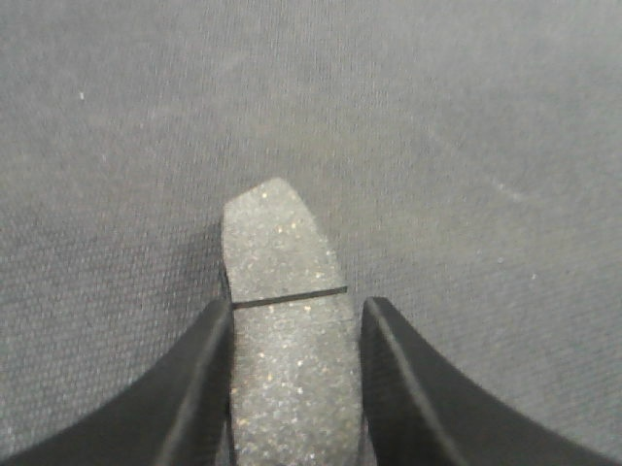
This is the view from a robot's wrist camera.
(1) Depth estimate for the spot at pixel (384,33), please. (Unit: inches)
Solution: around 9.3 in
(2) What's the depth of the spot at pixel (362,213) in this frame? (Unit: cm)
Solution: around 19.5 cm
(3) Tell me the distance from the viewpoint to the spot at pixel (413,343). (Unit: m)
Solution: around 0.097 m
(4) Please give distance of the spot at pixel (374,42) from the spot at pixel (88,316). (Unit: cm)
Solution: around 17.3 cm
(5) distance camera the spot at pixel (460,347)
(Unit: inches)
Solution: around 7.2 in
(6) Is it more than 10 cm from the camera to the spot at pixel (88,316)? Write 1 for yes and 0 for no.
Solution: 1
